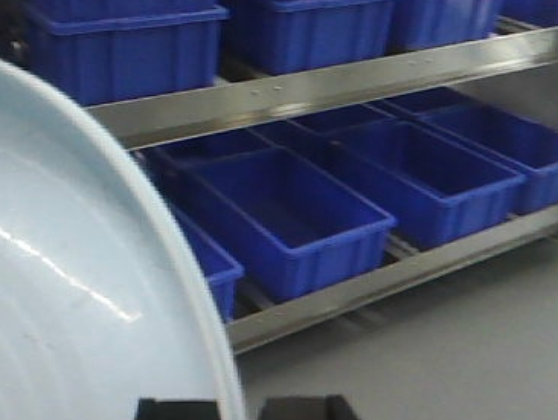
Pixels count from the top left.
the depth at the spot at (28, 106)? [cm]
15.1 cm.
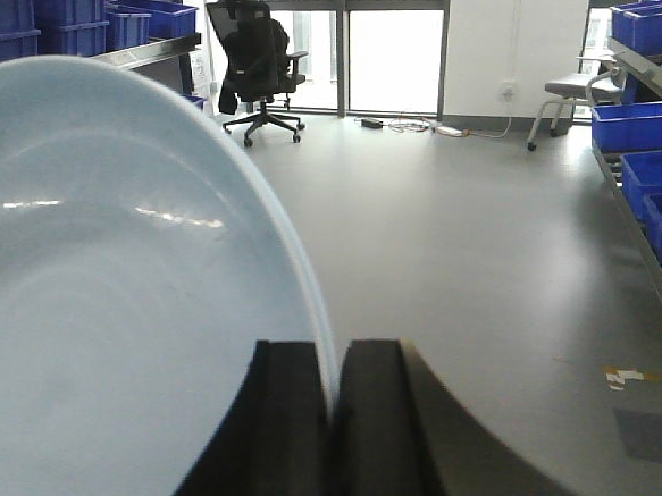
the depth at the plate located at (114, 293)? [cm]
16.0 cm.
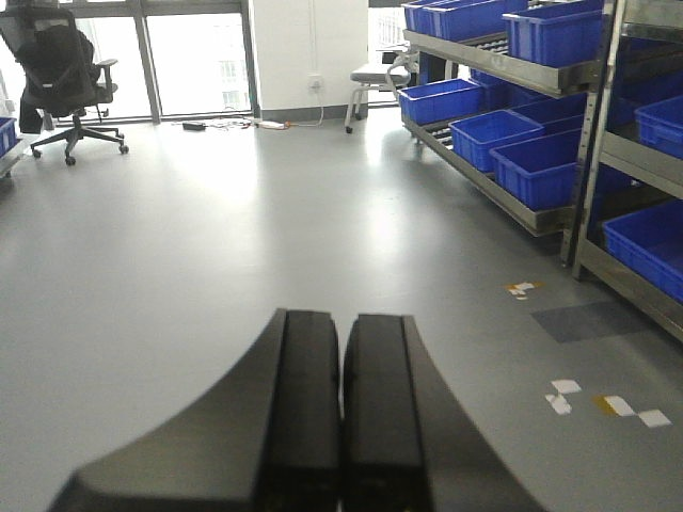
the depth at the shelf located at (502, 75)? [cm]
216.6 cm.
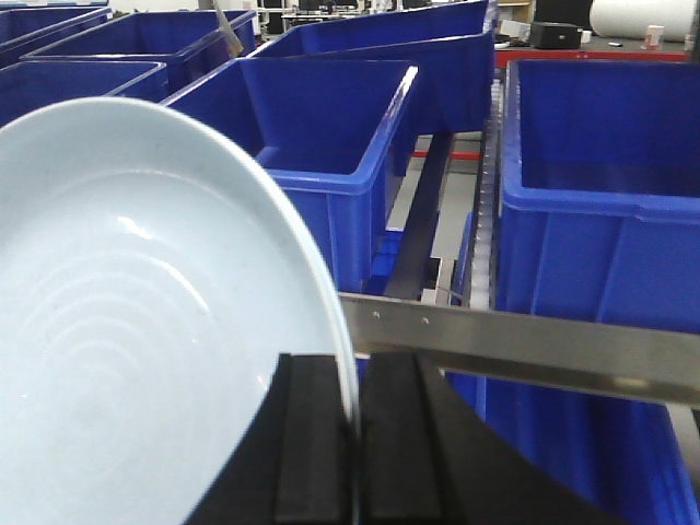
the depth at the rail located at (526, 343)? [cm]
58.0 cm.
